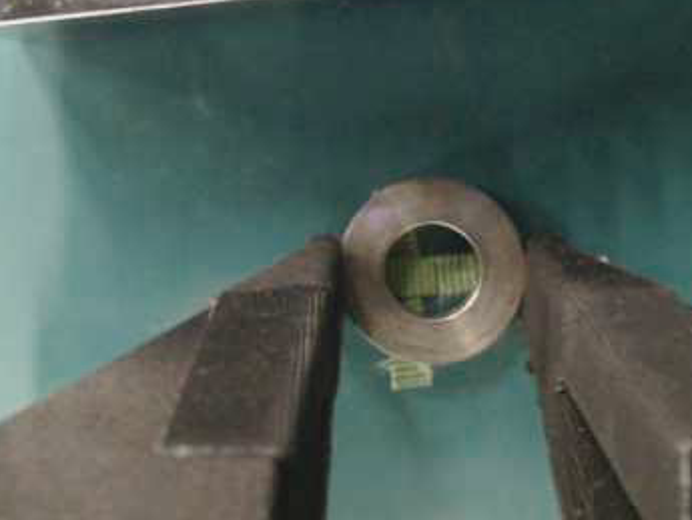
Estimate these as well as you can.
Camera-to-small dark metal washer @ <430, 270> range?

16.2 cm

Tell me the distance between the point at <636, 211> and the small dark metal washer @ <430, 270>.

2.8 cm

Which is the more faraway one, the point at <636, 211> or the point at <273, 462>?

the point at <636, 211>

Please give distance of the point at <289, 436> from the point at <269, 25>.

7.6 cm

